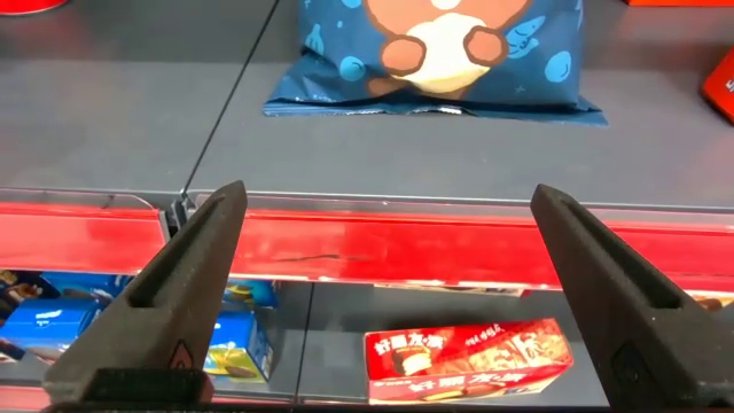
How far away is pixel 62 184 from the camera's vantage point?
20.8 cm

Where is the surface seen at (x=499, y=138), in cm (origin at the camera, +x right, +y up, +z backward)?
(8.2, 4.1, -23.0)

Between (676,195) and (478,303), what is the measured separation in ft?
1.391

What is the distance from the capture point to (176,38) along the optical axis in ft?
1.035

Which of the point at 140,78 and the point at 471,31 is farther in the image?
the point at 140,78

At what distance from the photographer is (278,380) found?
1.729ft

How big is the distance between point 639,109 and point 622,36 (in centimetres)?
10.8

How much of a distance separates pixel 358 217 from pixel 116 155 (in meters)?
0.152

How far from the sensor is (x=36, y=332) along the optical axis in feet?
1.474

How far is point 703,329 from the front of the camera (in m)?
0.071

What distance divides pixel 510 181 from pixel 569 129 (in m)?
0.067

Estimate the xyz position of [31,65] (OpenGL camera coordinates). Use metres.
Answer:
(-0.258, 0.108, -0.289)

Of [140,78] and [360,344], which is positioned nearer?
[140,78]

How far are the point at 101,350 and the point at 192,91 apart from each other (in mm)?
241

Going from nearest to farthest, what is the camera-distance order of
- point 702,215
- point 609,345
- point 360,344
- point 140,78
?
point 609,345 → point 702,215 → point 140,78 → point 360,344

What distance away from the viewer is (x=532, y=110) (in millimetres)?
240

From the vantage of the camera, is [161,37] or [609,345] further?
[161,37]

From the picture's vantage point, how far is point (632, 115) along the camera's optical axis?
24.4cm

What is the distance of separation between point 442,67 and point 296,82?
0.310 ft

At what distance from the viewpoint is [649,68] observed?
0.281 metres

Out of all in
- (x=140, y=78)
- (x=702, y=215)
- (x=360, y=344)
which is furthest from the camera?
(x=360, y=344)

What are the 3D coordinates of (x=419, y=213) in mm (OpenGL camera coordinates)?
(28, -4, -194)

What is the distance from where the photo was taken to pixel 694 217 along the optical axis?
0.601 ft
